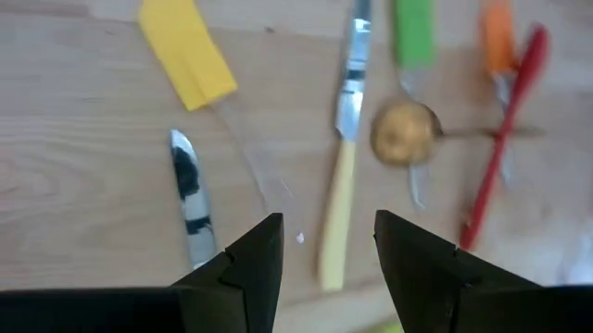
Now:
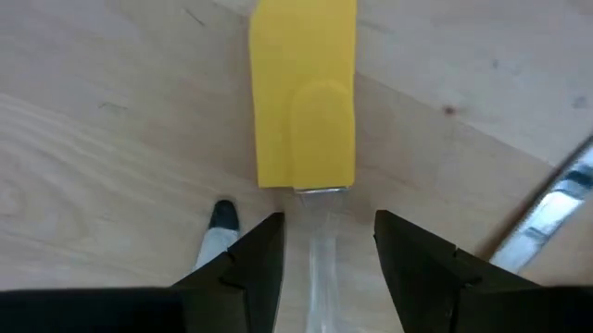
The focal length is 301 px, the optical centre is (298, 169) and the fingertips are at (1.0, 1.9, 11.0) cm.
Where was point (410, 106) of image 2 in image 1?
[247, 35]
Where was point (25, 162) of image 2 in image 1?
[41, 153]
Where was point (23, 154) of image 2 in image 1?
[38, 148]
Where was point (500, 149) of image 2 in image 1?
[309, 40]
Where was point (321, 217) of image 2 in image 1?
[235, 118]
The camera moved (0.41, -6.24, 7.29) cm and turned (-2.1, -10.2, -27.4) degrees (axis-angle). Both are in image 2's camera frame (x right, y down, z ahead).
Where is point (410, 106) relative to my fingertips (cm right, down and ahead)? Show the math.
Match in image 1: (247, 35)
Lens distortion: small
With the camera's turn undone = (247, 35) rotated by (2.1, 10.2, 27.4) degrees = (370, 25)
Parallax in y = 25 - 106 = -81 px
Pixels from centre = 25 - 169 = -144 px
Depth = (focal length × move down - pixels from centre × move ahead) / parallax = (301 × (-6.24) - (-144) × 7.29) / (-81) = (-1878.24 - (-1049.76)) / (-81) = -828.48 / (-81) = 10.2 cm
Right of the camera = (x - centre x) × depth / focal length = (410 - 298) × 10.2 / 301 = 3.8 cm
Down from the camera = (y - centre y) × depth / focal length = (106 - 169) × 10.2 / 301 = -2.1 cm
Offset = (right, down, depth) - fingertips = (3.8, -2.1, 10.2) - (1.0, 1.9, 11.0) = (2.8, -4.0, -0.8) cm
If I closed now, would that point be between the fingertips? no
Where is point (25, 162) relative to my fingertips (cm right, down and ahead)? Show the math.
Match in image 1: (41, 153)
Lens distortion: small
With the camera's turn undone = (41, 153) rotated by (2.1, 10.2, 27.4) degrees = (152, 52)
Parallax in x = 152 - 25 = 127 px
Pixels from centre = 152 - 298 = -146 px
Depth = (focal length × move right - pixels from centre × move ahead) / parallax = (301 × 0.41 - (-146) × 7.29) / 127 = (123.41 - (-1064.34)) / 127 = 1187.75 / 127 = 9.4 cm
Right of the camera ≈ -8.7 cm
Down from the camera ≈ -0.2 cm
Offset = (right, down, depth) - fingertips = (-8.7, -0.2, 9.4) - (1.0, 1.9, 11.0) = (-9.7, -2.1, -1.6) cm
If I closed now, would that point be between the fingertips? no
